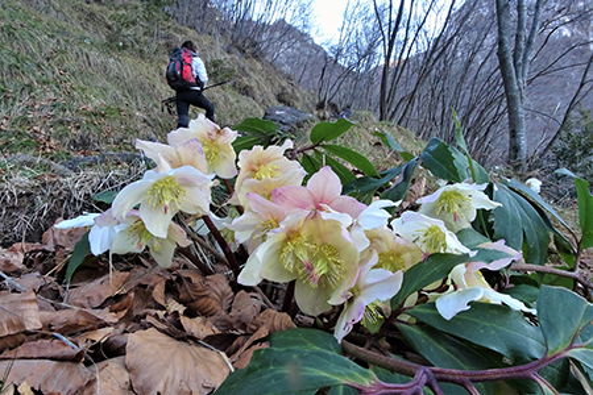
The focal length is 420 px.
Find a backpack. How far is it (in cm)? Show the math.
Position in the image: (181, 70)
Edge pixels: (178, 48), (182, 90)
Span in pixels = sqrt((182 - 178)^2 + (90 - 48)^2) = 42 px
True span ≈ 49.9 cm
Distance = focal length * true span / span in pixels = 420 * 49.9 / 42 = 499.0 cm
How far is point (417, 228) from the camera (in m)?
0.982
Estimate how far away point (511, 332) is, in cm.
90.8
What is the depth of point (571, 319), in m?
0.899
